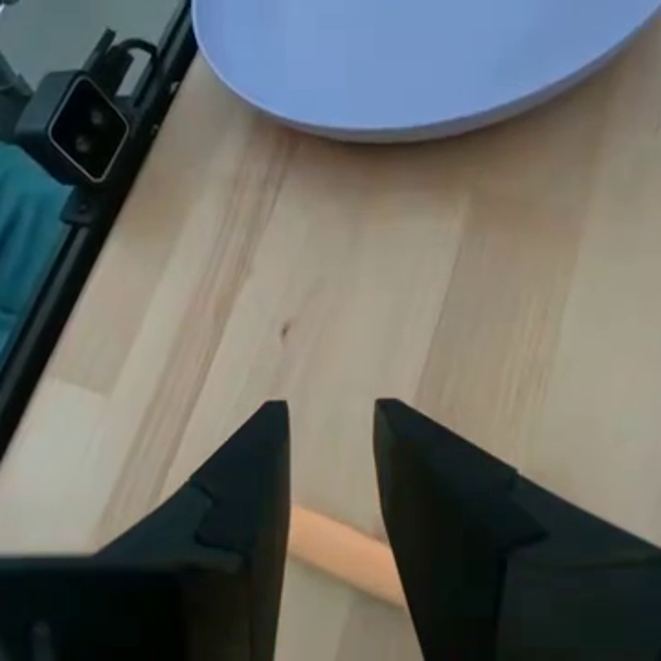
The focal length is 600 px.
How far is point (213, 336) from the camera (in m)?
0.29
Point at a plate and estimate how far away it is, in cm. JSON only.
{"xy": [366, 70], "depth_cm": 31.7}
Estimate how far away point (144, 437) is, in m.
0.28
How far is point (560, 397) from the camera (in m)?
0.23
